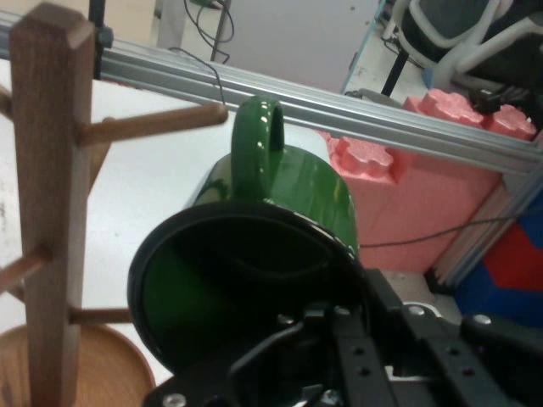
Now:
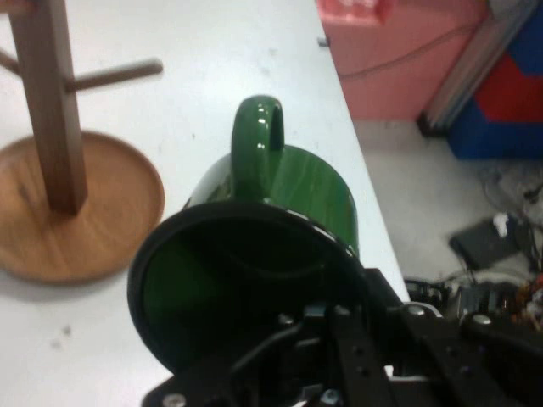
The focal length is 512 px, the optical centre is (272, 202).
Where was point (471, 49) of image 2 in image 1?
[481, 215]
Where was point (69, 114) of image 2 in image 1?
[69, 344]
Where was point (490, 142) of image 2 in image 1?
[500, 307]
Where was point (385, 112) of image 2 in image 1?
[393, 263]
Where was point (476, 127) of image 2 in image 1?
[485, 290]
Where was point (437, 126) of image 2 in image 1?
[445, 284]
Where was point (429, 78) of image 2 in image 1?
[439, 237]
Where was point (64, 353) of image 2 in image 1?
out of view
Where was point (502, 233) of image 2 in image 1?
out of view
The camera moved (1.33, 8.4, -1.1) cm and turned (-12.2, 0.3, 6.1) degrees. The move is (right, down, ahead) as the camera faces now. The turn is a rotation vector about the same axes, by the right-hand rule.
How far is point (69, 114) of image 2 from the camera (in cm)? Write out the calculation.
Same point in image 1: (69, 344)
Lens distortion: small
Corrected for the turn = (69, 344) rotated by (12.2, -0.3, -6.1) degrees = (84, 252)
Parallax in y = 252 - 114 = 138 px
Pixels from centre = 252 - 202 = 50 px
Depth = (focal length * move down - pixels from centre * move ahead) / parallax = (512 * 8.4 - 50 * (-1.1)) / 138 = (4300.8 - (-55)) / 138 = 4355.8 / 138 = 31.6 cm
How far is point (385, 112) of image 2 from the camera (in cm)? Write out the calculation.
Same point in image 1: (393, 263)
Lens distortion: small
Corrected for the turn = (393, 263) rotated by (12.2, -0.3, -6.1) degrees = (390, 141)
Parallax in y = 141 - 112 = 29 px
Pixels from centre = 141 - 202 = -61 px
Depth = (focal length * move down - pixels from centre * move ahead) / parallax = (512 * 8.4 - (-61) * (-1.1)) / 29 = (4300.8 - 67.1) / 29 = 4233.7 / 29 = 146.0 cm
